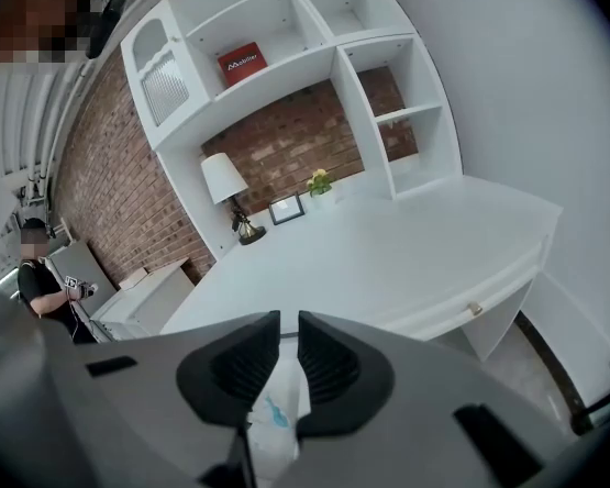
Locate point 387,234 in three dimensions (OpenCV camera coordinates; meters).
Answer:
(0.194, -0.020, 0.375)

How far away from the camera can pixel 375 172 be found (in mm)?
563

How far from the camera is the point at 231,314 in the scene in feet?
1.084

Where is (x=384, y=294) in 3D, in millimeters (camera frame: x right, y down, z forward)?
(125, 80, 250)

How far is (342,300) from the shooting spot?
0.272 metres

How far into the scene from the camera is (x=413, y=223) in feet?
1.202

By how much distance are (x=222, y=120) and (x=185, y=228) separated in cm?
73.6

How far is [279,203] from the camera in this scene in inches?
29.11

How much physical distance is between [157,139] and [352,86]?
0.678 m

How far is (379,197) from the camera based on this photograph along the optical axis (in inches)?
22.87

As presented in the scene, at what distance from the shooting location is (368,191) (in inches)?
26.86

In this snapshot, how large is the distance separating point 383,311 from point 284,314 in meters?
0.164

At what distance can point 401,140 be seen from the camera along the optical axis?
64.9 cm

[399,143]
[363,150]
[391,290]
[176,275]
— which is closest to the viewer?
[391,290]

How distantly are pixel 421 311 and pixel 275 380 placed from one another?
218 mm

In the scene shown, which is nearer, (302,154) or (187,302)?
(187,302)

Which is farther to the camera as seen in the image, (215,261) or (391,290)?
(215,261)

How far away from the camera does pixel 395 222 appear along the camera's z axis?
1.322ft

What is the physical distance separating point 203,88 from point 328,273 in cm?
62.7

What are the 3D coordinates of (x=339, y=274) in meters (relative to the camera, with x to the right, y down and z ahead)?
(0.068, 0.061, 0.331)

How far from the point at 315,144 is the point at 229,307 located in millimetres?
729

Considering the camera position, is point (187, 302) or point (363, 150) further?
point (363, 150)

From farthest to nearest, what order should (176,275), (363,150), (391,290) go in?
1. (176,275)
2. (363,150)
3. (391,290)
